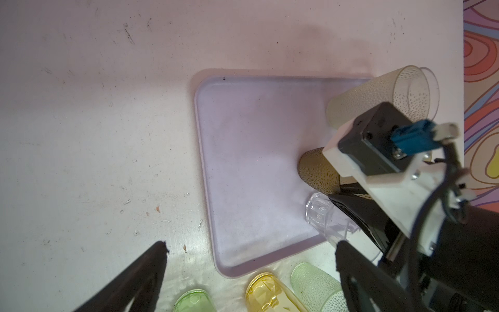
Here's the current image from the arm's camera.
With respect to the gripper, is the pale green dimpled tumbler seen at (317,289) located on the left or on the right? right
Does the tray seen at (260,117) lie on the left-hand or right-hand side of the gripper? right
How far does the camera sit from the tray? Report lengths in centimeters. 26.6 cm
Along the gripper's pointing direction, how far is the fingertip plane from the pale green dimpled tumbler seen at (317,289)? Report lengths in centimeters. 8.5 cm
Looking at the wrist feed, should the fingers be moved up or down to point at the pale green dimpled tumbler seen at (317,289)? down
